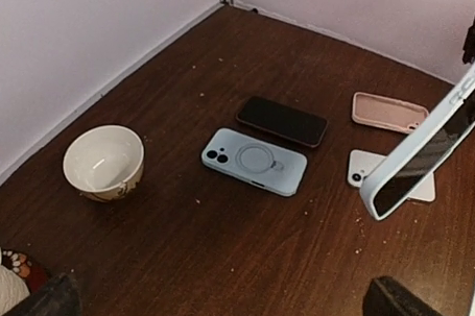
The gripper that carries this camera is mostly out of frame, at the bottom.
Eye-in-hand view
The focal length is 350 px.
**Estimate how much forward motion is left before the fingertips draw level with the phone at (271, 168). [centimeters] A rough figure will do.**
approximately 37 cm

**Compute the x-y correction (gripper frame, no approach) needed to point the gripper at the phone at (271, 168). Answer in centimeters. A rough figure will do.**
right by 7 cm and down by 19 cm

